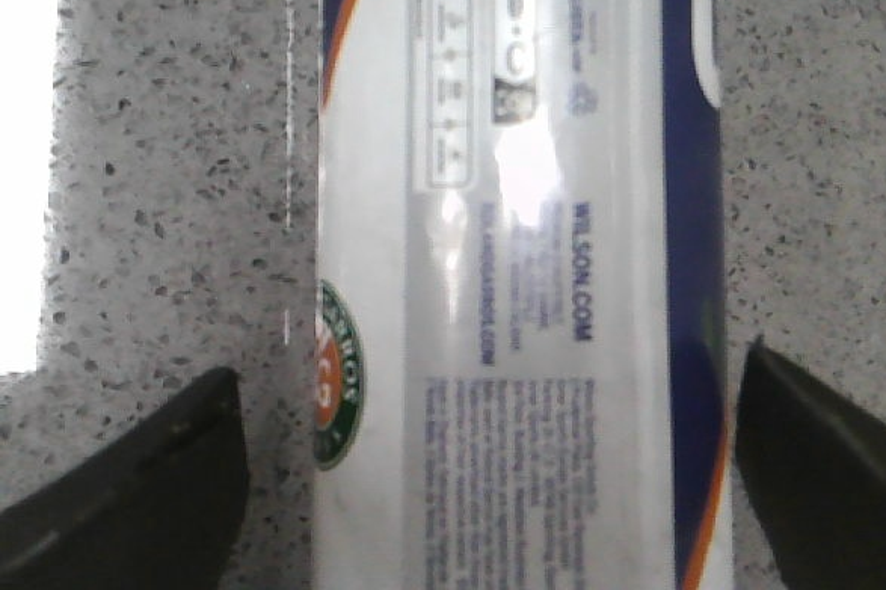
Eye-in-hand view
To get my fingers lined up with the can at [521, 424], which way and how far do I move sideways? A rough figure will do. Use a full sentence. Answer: The off-center distance of the can at [521, 424] from the gripper centerline is 2 mm to the right.
